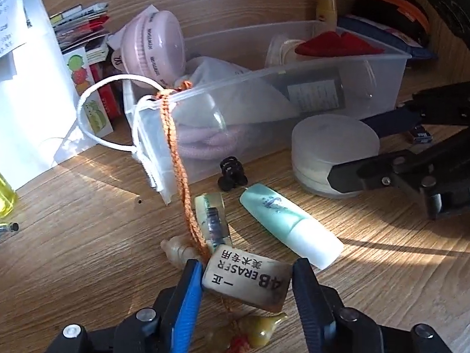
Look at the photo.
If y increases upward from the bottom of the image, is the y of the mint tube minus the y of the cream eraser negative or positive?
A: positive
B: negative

A

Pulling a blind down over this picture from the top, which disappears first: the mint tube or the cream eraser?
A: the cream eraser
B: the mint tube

B

